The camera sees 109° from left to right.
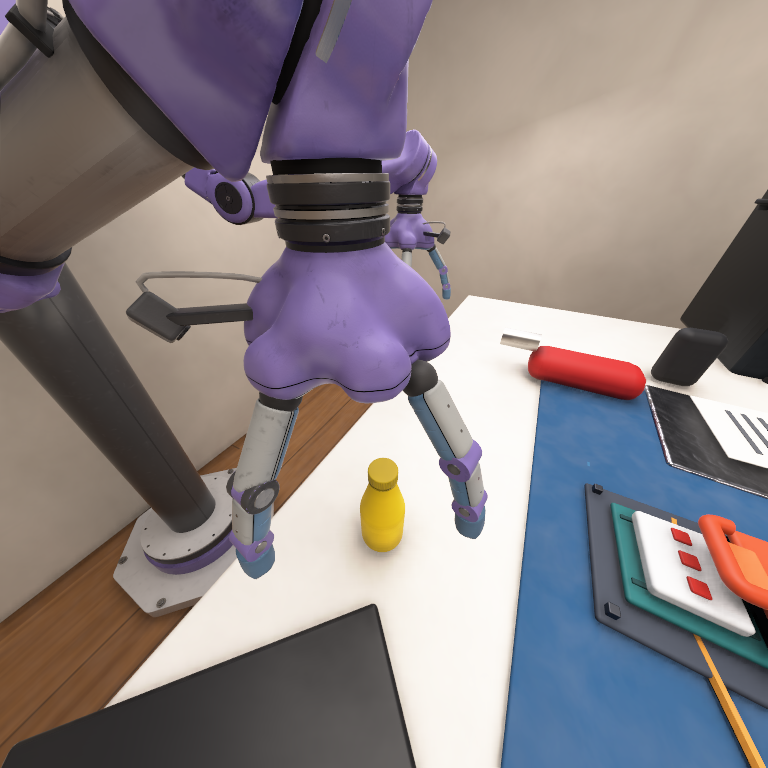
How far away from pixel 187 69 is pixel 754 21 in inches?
86.64

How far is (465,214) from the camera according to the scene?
1818mm

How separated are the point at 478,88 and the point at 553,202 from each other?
74.0 cm

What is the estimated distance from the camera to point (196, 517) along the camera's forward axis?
935 mm

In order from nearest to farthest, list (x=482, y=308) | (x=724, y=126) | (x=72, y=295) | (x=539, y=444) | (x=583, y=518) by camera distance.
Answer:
(x=583, y=518) → (x=539, y=444) → (x=72, y=295) → (x=482, y=308) → (x=724, y=126)

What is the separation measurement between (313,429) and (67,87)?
151.2cm

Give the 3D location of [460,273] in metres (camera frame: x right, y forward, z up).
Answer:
(0.571, 2.024, 0.825)

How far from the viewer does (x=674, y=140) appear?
127.6 centimetres

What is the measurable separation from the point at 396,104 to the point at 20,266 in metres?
0.237

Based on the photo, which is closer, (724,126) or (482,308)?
(482,308)

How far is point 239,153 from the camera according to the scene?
11.9cm

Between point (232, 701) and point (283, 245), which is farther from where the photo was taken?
point (283, 245)

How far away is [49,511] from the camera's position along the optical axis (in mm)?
875

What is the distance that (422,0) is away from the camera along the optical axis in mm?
84

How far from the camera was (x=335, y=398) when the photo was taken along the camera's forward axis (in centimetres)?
177.2

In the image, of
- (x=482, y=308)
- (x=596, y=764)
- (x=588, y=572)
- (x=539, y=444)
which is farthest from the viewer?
(x=482, y=308)

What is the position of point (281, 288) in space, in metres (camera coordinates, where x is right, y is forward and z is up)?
(-0.055, 0.146, 0.052)

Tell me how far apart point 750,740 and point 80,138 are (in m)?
0.576

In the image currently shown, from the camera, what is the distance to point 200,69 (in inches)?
3.73

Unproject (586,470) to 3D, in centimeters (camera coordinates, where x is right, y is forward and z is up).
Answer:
(32.0, 42.8, -13.7)

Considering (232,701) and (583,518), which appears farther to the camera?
(583,518)

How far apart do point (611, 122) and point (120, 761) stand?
92.35 inches

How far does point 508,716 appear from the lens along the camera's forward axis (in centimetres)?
22.8
